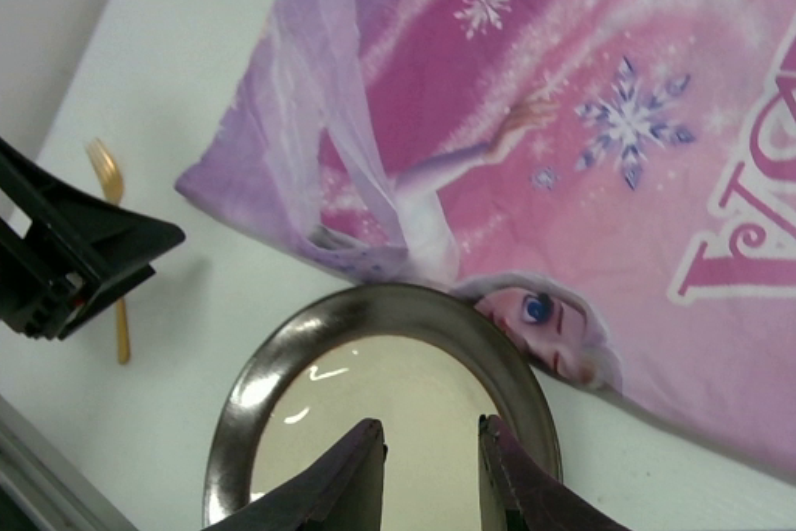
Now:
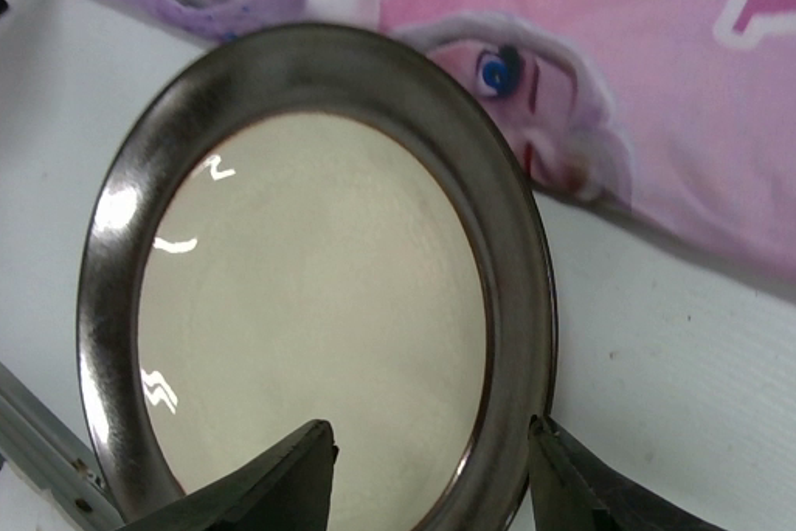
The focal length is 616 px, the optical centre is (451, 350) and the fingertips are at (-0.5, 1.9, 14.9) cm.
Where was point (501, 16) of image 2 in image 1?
[538, 275]
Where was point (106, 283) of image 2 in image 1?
[231, 445]
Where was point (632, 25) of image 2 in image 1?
[619, 286]
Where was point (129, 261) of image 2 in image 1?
[250, 430]
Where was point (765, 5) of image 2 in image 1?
[695, 281]
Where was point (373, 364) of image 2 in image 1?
[431, 505]
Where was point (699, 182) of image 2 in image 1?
[662, 381]
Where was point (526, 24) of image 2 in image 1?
[554, 281]
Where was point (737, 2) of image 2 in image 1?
[679, 278]
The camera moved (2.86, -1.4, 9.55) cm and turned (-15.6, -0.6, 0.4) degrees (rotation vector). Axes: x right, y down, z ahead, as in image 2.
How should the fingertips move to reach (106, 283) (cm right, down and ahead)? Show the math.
Match in image 1: (231, 445)
Lens distortion: small
With the camera's turn undone = (231, 445) rotated by (15.6, 0.6, -0.4) degrees = (239, 278)
Shift in x = 239 − 106 = 133 px
Pixels from centre = 239 − 451 = -212 px
Depth = (focal length × move right − pixels from centre × move ahead) ÷ shift = (616 × 2.86 − (-212) × 9.55) ÷ 133 = (1761.76 − (-2024.6)) ÷ 133 = 3786.36 ÷ 133 = 28.5 cm
Right of the camera ≈ -16.2 cm
Down from the camera ≈ -3.1 cm
From the fingertips = (right, down, depth) − fingertips = (-16.2, -3.1, 28.5) − (-0.5, 1.9, 14.9) = (-15.7, -5.0, 13.6) cm
Would the fingertips close on that exact spot? no
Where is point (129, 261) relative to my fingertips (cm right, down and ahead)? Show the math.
Match in image 1: (250, 430)
Lens distortion: small
With the camera's turn undone = (250, 430) rotated by (15.6, 0.6, -0.4) degrees = (257, 263)
Shift in x = 257 − 129 = 128 px
Pixels from centre = 257 − 451 = -194 px
Depth = (focal length × move right − pixels from centre × move ahead) ÷ shift = (616 × 2.86 − (-194) × 9.55) ÷ 128 = (1761.76 − (-1852.7)) ÷ 128 = 3614.46 ÷ 128 = 28.2 cm
Right of the camera ≈ -14.9 cm
Down from the camera ≈ -4.1 cm
From the fingertips = (right, down, depth) − fingertips = (-14.9, -4.1, 28.2) − (-0.5, 1.9, 14.9) = (-14.4, -6.0, 13.3) cm
Would the fingertips close on that exact spot? no
